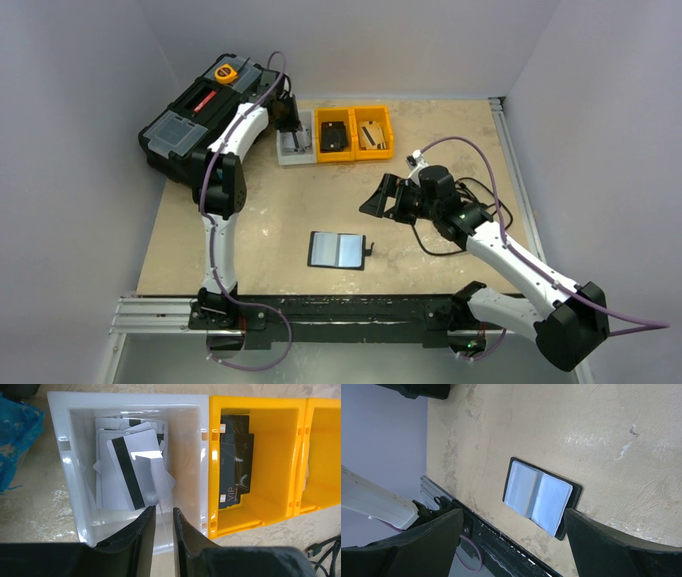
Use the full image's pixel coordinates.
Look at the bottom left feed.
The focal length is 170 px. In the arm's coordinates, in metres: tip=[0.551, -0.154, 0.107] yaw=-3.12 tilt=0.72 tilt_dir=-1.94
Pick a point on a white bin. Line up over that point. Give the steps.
White bin: pixel (60, 444)
Spot straight below the gripper: (149, 492)
Gap right in the image: about -0.074 m
Gap up in the image: about 0.055 m
Image right, in the arm's axes = (cos(yaw), sin(yaw)) = (cos(-3.12), sin(-3.12)) = (-1.000, -0.022)
Image up, in the arm's axes = (-sin(yaw), cos(yaw)) = (0.022, -1.000)
Move = gap right * image right + gap up * image up = -0.074 * (-1.000, -0.022) + 0.055 * (0.022, -1.000) = (0.075, -0.053) m
Goal = tip + move = (0.551, -0.154) + (0.075, -0.053) = (0.626, -0.207) m
Length of the move = sqrt(0.075^2 + (-0.053)^2) = 0.092 m
Lined up to begin with (within 0.02 m)? 0.092 >= 0.02, so no
